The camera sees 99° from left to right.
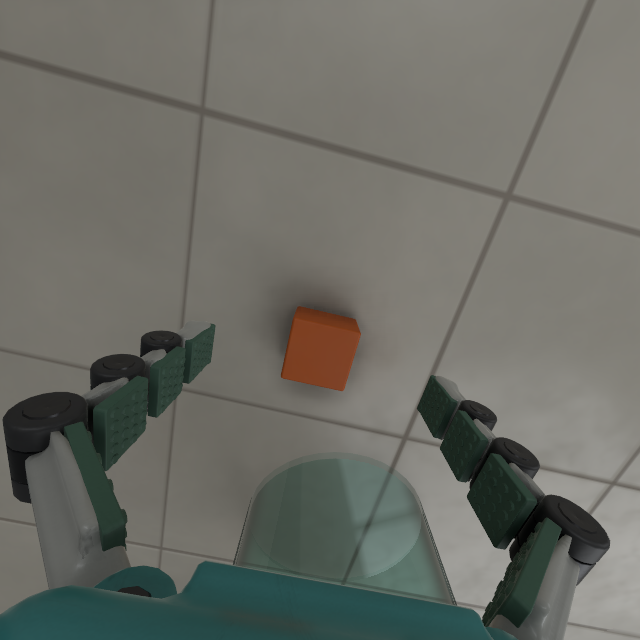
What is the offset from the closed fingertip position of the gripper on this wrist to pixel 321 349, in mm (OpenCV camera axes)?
(1, -4, 50)

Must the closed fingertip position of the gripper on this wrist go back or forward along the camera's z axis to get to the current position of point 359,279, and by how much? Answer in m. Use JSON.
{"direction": "forward", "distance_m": 0.068}

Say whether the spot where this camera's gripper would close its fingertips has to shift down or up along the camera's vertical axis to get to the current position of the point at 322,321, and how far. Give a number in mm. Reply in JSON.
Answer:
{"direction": "up", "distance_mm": 25}

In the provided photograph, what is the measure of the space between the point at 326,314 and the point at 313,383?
54 millimetres

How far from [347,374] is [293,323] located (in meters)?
0.056

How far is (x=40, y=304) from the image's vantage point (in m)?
0.226

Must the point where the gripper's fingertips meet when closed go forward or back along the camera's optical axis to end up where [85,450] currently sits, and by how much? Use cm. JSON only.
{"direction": "back", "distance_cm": 8.7}

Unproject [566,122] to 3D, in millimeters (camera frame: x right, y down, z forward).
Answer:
(163, -131, 181)

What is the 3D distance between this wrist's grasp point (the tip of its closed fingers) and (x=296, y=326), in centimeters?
5.2

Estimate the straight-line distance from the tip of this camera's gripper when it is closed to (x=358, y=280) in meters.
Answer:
0.094

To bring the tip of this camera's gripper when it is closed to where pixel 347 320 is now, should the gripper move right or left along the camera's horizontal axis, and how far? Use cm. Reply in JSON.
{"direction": "right", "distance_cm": 2.1}

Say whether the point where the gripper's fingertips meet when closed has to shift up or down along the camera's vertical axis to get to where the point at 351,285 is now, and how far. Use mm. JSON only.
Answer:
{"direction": "up", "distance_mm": 53}

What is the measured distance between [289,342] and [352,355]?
4.7 centimetres

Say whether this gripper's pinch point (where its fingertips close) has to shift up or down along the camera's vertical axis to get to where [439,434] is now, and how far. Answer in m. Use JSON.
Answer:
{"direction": "down", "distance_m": 0.029}

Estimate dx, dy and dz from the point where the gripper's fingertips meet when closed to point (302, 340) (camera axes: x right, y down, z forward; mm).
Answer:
(-13, -11, 48)

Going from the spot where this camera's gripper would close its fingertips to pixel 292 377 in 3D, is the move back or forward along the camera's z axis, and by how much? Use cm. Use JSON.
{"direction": "forward", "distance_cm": 5.7}

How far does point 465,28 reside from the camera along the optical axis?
0.166m

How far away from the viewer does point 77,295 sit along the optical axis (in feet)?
0.733

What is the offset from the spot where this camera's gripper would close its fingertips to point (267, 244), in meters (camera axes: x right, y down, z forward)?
(-0.041, -0.084, 0.061)

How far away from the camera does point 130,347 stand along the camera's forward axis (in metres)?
0.237
